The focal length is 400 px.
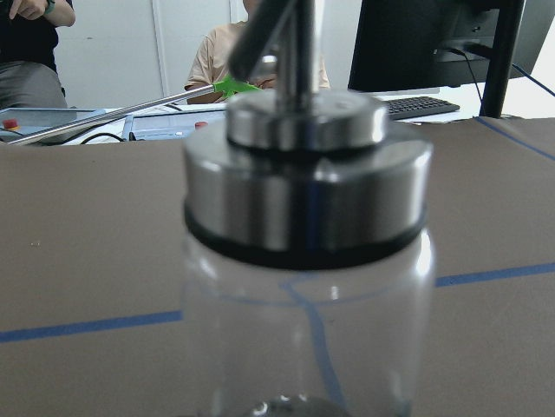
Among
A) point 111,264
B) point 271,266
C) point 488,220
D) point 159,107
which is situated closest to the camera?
point 271,266

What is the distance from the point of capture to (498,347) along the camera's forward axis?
0.25 meters

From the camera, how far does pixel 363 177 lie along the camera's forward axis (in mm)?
210

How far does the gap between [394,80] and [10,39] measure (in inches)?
53.40

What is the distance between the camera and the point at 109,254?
341 millimetres

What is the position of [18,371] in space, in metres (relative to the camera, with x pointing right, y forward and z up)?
(-0.151, 0.232, -0.096)

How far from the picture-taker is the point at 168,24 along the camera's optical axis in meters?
2.24

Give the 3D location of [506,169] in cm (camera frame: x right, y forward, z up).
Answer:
(29.0, 51.1, 4.8)

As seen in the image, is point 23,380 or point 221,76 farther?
point 221,76

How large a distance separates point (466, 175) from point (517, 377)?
312 millimetres

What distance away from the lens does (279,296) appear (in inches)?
9.46

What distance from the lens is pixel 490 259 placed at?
0.33 m

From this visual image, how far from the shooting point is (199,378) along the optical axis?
229 mm

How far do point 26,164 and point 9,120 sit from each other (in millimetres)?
515

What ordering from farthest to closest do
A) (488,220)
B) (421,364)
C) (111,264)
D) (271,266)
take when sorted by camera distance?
(488,220), (111,264), (421,364), (271,266)

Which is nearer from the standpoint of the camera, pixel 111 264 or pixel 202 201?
pixel 202 201

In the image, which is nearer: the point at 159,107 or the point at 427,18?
the point at 427,18

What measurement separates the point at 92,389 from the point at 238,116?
0.556ft

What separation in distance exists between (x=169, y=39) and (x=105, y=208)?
84.15 inches

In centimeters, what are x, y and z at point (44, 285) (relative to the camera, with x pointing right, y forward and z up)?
(-17.7, 30.4, -5.9)

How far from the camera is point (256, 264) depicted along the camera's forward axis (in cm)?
21.4

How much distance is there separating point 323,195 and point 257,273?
0.07 m

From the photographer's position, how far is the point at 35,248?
0.35m
